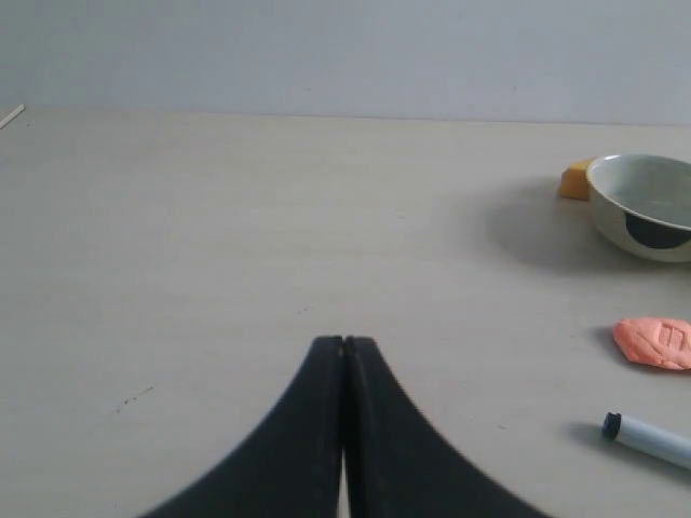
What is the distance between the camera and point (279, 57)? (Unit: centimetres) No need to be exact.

About 63cm

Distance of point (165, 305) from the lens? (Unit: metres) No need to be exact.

About 0.38m

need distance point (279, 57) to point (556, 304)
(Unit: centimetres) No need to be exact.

About 42cm

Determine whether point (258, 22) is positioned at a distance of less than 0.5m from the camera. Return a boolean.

False

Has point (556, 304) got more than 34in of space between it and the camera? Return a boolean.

False

